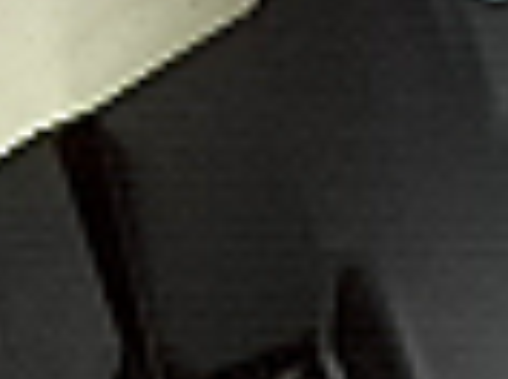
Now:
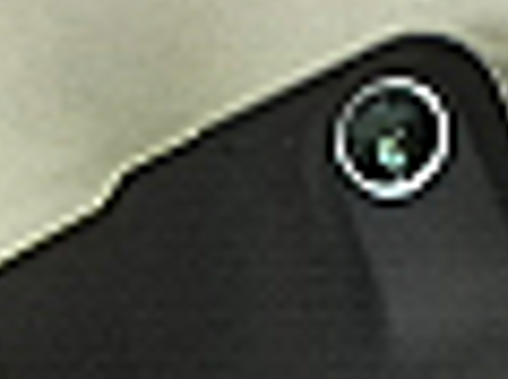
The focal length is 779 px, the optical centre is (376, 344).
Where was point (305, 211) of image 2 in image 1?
[424, 9]
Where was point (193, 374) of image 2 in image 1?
[332, 154]
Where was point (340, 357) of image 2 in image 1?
[454, 134]
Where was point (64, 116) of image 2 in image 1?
out of view
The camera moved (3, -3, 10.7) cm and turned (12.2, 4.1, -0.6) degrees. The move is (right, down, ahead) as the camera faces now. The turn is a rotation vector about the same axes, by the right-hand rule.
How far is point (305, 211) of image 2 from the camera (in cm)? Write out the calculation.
Match in image 1: (424, 9)
Lens distortion: small
With the camera's turn undone = (424, 9) rotated by (-12.2, -4.1, 0.6) degrees = (369, 192)
Shift in x = 369 - 305 = 64 px
Pixels from centre = 369 - 376 = -7 px
Depth = (focal length × move right - pixels from centre × move ahead) / shift = (779 × 3 - (-7) × 10.7) / 64 = (2337 - (-74.9)) / 64 = 2411.9 / 64 = 37.7 cm
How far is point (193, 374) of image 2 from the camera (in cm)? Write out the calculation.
Match in image 1: (332, 154)
Lens distortion: small
With the camera's turn undone = (332, 154) rotated by (-12.2, -4.1, 0.6) degrees = (279, 322)
Shift in x = 279 - 193 = 86 px
Pixels from centre = 279 - 376 = -97 px
Depth = (focal length × move right - pixels from centre × move ahead) / shift = (779 × 3 - (-97) × 10.7) / 86 = (2337 - (-1037.9)) / 86 = 3374.9 / 86 = 39.2 cm
